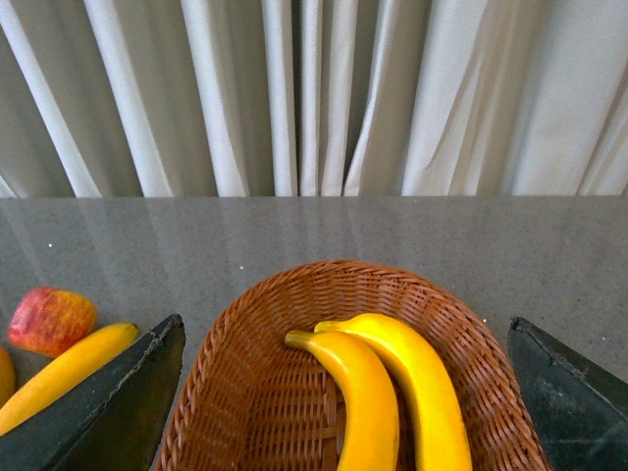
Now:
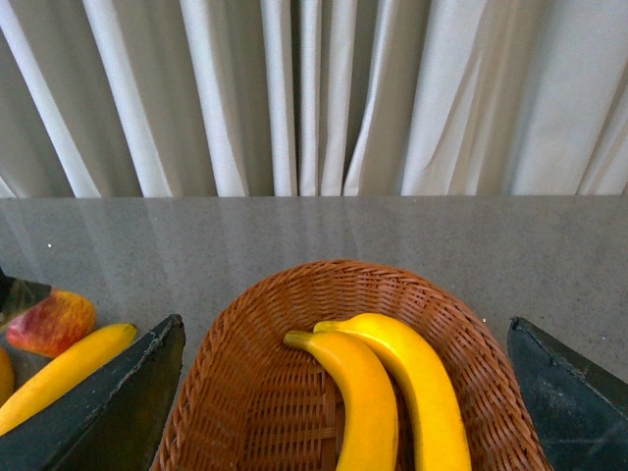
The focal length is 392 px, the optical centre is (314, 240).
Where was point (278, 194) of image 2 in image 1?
[278, 194]
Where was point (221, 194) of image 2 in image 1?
[221, 194]
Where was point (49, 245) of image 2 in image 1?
[50, 245]
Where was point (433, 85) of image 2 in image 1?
[433, 86]
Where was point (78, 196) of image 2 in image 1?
[78, 196]
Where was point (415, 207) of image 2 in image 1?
[415, 207]
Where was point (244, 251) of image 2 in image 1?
[245, 251]
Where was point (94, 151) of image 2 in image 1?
[95, 151]
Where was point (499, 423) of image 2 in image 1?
[500, 423]
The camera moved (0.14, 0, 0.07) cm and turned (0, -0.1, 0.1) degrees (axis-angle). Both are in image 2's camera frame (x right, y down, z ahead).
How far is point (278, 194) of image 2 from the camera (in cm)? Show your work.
In image 1: (278, 194)
Lens distortion: small
With the camera's turn undone = (278, 194) rotated by (0, 0.1, -0.1) degrees = (279, 194)
Shift in x = 279 - 278 = 1 px, too small to triangulate
Depth ≈ 66.4 cm
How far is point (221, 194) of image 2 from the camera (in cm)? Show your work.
In image 1: (221, 194)
Lens distortion: small
With the camera's turn undone = (221, 194) rotated by (0, 0.1, -0.1) degrees = (222, 194)
Shift in x = 222 - 221 = 1 px, too small to triangulate
Depth ≈ 66.5 cm
